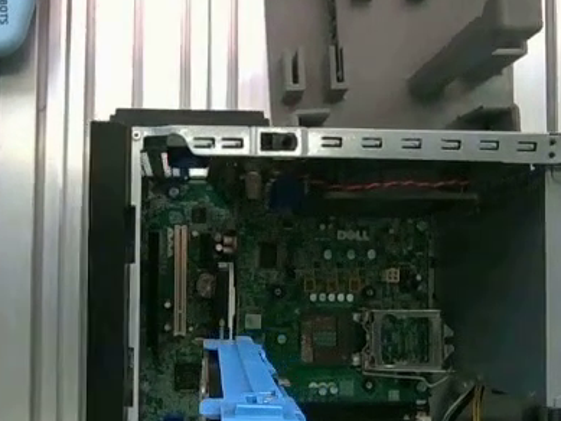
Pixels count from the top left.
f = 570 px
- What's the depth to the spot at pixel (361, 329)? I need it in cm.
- Around 46.4 centimeters
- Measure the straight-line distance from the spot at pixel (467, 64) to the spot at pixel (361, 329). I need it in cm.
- Around 21.5 centimeters
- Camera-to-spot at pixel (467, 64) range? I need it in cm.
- Around 44.5 centimeters
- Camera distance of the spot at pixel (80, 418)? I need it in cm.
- Around 44.2 centimeters
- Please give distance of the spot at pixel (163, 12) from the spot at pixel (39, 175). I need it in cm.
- Around 17.3 centimeters
